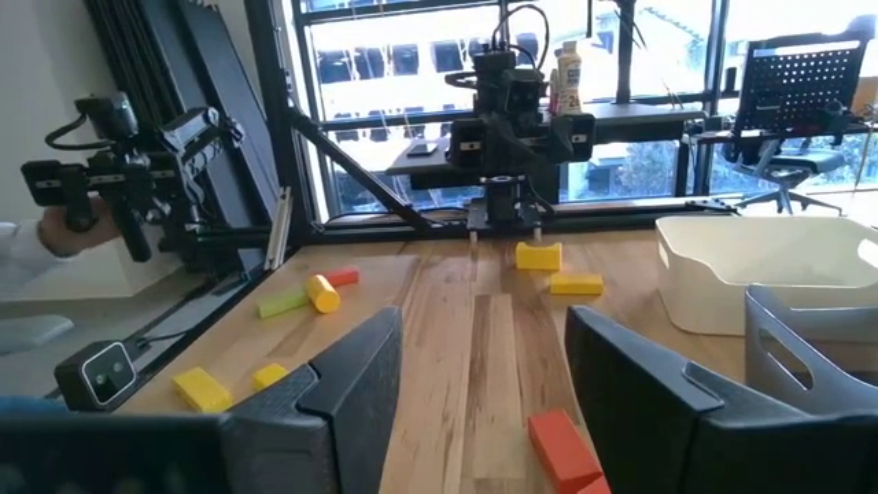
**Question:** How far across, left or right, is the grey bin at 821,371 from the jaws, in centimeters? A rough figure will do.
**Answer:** Right 21 cm

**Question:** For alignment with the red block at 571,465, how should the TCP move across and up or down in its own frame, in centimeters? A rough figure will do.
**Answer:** Right 7 cm and down 17 cm

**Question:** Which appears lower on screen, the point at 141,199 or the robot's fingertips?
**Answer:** The robot's fingertips

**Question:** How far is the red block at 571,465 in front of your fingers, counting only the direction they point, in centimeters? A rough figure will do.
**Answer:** 12 cm

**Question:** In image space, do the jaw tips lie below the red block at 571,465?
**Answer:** No

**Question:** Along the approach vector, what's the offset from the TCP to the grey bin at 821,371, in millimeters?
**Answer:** 121 mm

